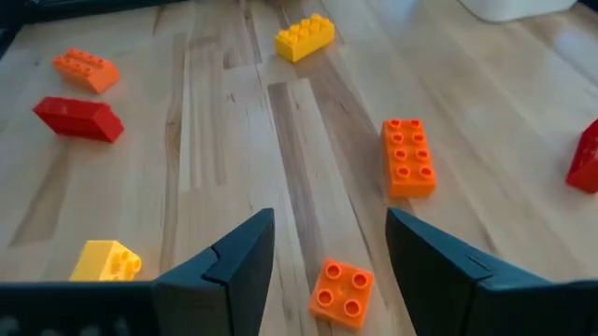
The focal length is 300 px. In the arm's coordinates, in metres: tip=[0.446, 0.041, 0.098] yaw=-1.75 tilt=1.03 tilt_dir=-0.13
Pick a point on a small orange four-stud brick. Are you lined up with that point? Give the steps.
Small orange four-stud brick: at (341, 293)
Where the gripper would land if lowered vertically: (334, 291)
Error right in the image ≈ 0.004 m
Error up in the image ≈ -0.001 m
Image right, in the arm's axes = (cos(yaw), sin(yaw)) = (cos(-1.75), sin(-1.75)) = (-0.178, -0.984)
Image up, in the arm's axes = (-sin(yaw), cos(yaw)) = (0.984, -0.178)
Move = error right × image right + error up × image up = 0.004 × (-0.178, -0.984) + (-0.001) × (0.984, -0.178) = (-0.002, -0.004) m
Target = tip + move = (0.446, 0.041) + (-0.002, -0.004) = (0.444, 0.037) m
Distance to move = √((-0.002)² + (-0.004)²) = 0.004 m
Lined up (within 0.02 m)? 0.004 < 0.02, so yes
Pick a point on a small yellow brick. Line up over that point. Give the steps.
Small yellow brick: at (106, 259)
Where the gripper would land if lowered vertically: (334, 291)
Error right in the image ≈ -0.136 m
Error up in the image ≈ 0.016 m
Image right, in the arm's axes = (cos(yaw), sin(yaw)) = (cos(-1.75), sin(-1.75)) = (-0.178, -0.984)
Image up, in the arm's axes = (-sin(yaw), cos(yaw)) = (0.984, -0.178)
Move = error right × image right + error up × image up = -0.136 × (-0.178, -0.984) + 0.016 × (0.984, -0.178) = (0.040, 0.131) m
Target = tip + move = (0.446, 0.041) + (0.040, 0.131) = (0.486, 0.172) m
Distance to move = √(0.040² + 0.131²) = 0.137 m
Lined up before the move (within 0.02 m)? 0.137 ≥ 0.02, so no
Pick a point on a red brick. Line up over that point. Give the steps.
Red brick: at (78, 119)
Where the gripper would land if lowered vertically: (334, 291)
Error right in the image ≈ -0.211 m
Error up in the image ≈ 0.140 m
Image right, in the arm's axes = (cos(yaw), sin(yaw)) = (cos(-1.75), sin(-1.75)) = (-0.178, -0.984)
Image up, in the arm's axes = (-sin(yaw), cos(yaw)) = (0.984, -0.178)
Move = error right × image right + error up × image up = -0.211 × (-0.178, -0.984) + 0.140 × (0.984, -0.178) = (0.175, 0.183) m
Target = tip + move = (0.446, 0.041) + (0.175, 0.183) = (0.621, 0.224) m
Distance to move = √(0.175² + 0.183²) = 0.253 m
Lined up before the move (within 0.02 m)? 0.253 ≥ 0.02, so no
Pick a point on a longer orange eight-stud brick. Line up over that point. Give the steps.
Longer orange eight-stud brick: at (409, 156)
Where the gripper would land if lowered vertically: (334, 291)
Error right in the image ≈ 0.063 m
Error up in the image ≈ 0.098 m
Image right, in the arm's axes = (cos(yaw), sin(yaw)) = (cos(-1.75), sin(-1.75)) = (-0.178, -0.984)
Image up, in the arm's axes = (-sin(yaw), cos(yaw)) = (0.984, -0.178)
Move = error right × image right + error up × image up = 0.063 × (-0.178, -0.984) + 0.098 × (0.984, -0.178) = (0.085, -0.079) m
Target = tip + move = (0.446, 0.041) + (0.085, -0.079) = (0.531, -0.038) m
Distance to move = √(0.085² + (-0.079)²) = 0.116 m
Lined up before the move (within 0.02 m)? 0.116 ≥ 0.02, so no
